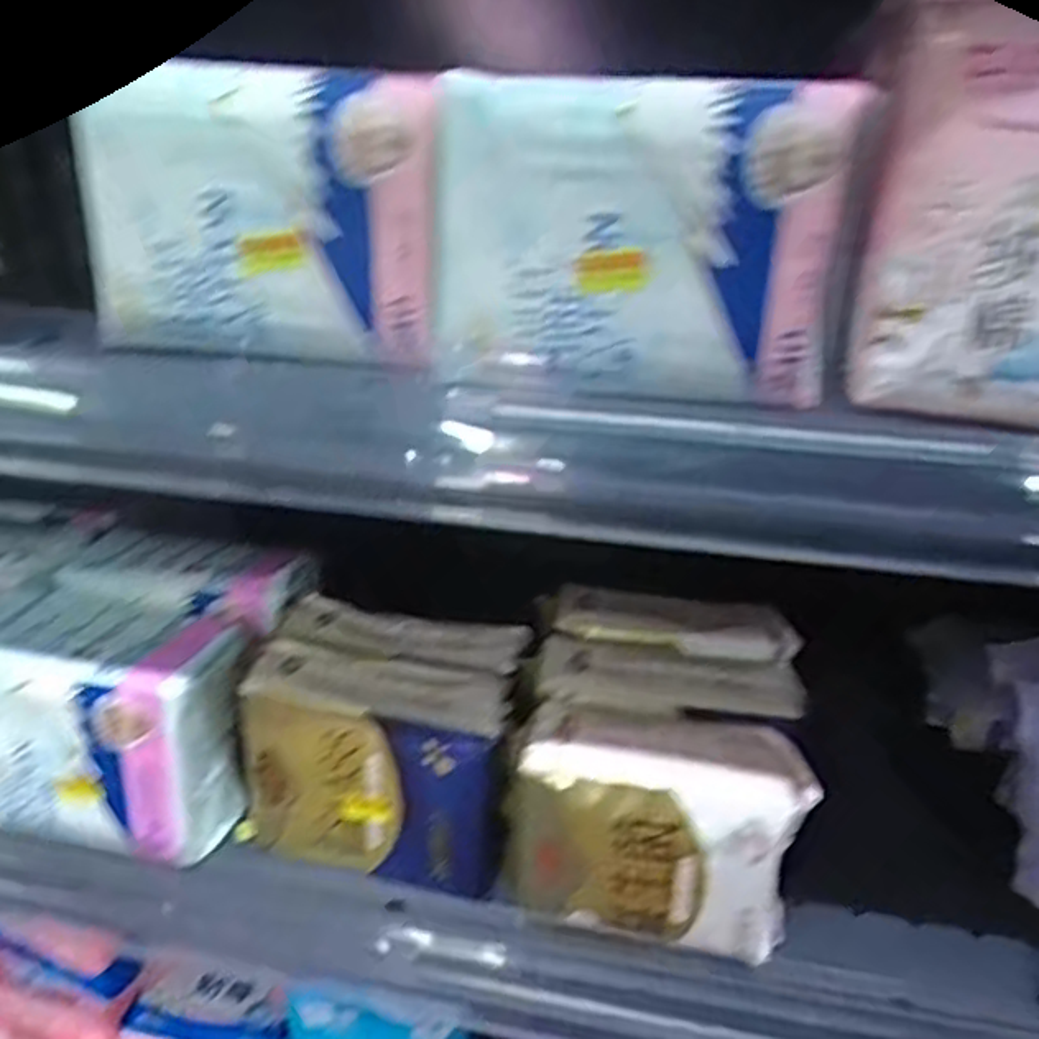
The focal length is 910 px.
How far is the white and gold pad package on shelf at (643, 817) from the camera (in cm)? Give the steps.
Edges: (512, 735), (816, 805)
True span ≈ 13.1 cm
Span in the image = √((816 − 512)² + (805 − 735)²) = 312 px
Distance = focal length × true span ÷ span in the image = 910 × 13.1 ÷ 312 = 38.2 cm
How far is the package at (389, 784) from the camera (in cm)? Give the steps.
Edges: (243, 767), (502, 767)
True span ≈ 11.7 cm
Span in the image = 502 − 243 = 259 px
Distance = focal length × true span ÷ span in the image = 910 × 11.7 ÷ 259 = 41.1 cm
